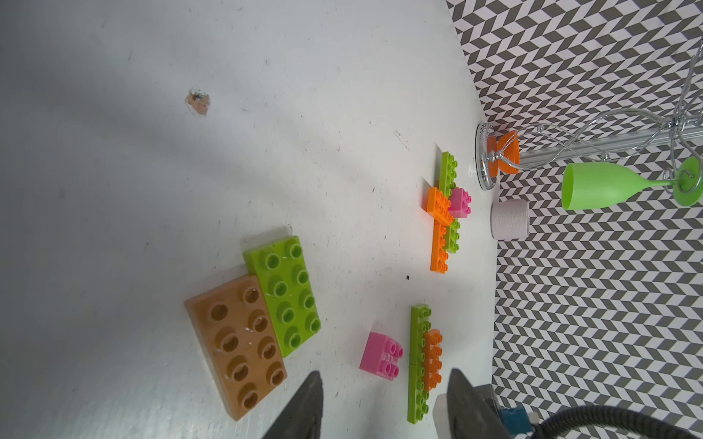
<question>From the camera, how far is pixel <142, 342> in centimetres? Roughly is fine. Reply in plain English.</question>
<answer>Approximately 11 centimeters.</answer>
<question>what depth is pixel <634, 285> at
(in centimetres) Roughly is fine. Reply in plain English.</question>
<answer>Somewhere near 55 centimeters.</answer>
<question>What's nearer the camera in this picture, pixel <427, 366> or pixel <480, 215>? Reply in plain English.</question>
<answer>The nearer one is pixel <427, 366>.</answer>
<question>From pixel <489, 13>, how far is pixel <480, 215> in centimetres? Roughly is fine. Reply in plain English.</question>
<answer>Looks like 37 centimeters.</answer>
